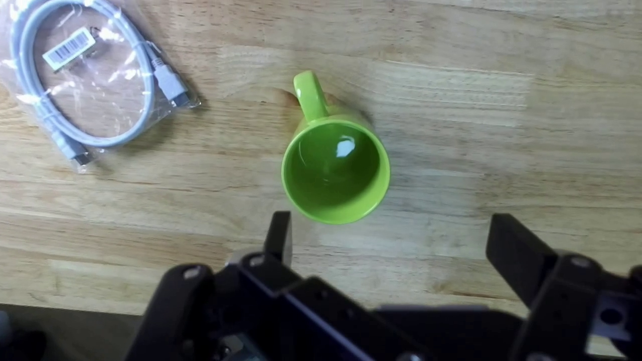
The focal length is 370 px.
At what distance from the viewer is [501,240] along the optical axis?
0.488ft

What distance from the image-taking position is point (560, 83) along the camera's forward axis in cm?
35.2

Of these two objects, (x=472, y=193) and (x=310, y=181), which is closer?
(x=310, y=181)

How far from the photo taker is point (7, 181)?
0.397 m

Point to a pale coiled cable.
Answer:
[22,62]

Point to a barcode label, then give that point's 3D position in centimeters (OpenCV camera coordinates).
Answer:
(68,48), at (-23.3, -12.3, 33.7)

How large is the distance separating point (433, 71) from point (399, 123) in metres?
0.057

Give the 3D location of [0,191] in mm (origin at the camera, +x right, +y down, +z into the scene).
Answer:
(-351, 10, 401)

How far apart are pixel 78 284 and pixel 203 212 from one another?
18.8cm

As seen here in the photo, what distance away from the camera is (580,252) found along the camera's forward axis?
41.4cm

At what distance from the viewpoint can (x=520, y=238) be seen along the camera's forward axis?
135mm

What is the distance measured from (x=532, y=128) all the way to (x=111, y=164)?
0.433m

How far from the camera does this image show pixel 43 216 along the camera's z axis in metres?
0.410

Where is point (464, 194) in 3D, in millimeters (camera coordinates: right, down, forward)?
(151, 13, 393)

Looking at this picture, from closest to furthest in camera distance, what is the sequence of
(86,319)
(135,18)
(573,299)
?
1. (573,299)
2. (135,18)
3. (86,319)

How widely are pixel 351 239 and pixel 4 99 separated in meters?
0.381

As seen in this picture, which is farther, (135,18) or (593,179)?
(593,179)

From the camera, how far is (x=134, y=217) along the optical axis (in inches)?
16.10

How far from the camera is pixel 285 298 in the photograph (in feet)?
0.302
